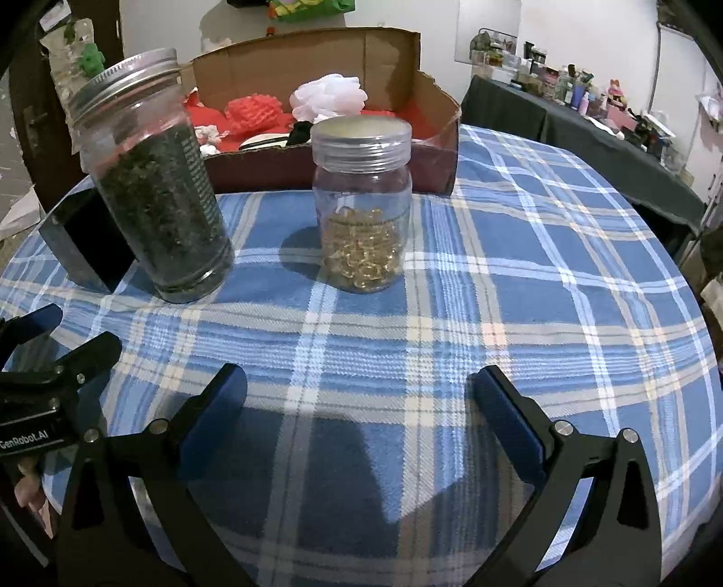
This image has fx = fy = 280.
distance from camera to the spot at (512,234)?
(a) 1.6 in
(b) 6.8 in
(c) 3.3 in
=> b
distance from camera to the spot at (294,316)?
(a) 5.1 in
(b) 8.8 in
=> a
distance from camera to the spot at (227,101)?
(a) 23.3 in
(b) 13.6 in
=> b
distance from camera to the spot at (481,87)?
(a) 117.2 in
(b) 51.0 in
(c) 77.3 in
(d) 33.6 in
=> d
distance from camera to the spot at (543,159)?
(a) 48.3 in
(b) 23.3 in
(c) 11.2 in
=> c
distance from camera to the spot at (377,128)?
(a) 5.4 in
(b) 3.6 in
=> b
